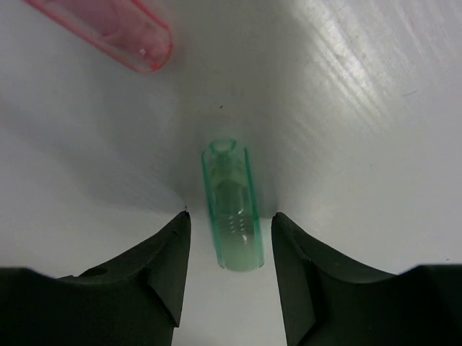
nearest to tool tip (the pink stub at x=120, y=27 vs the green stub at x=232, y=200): the green stub
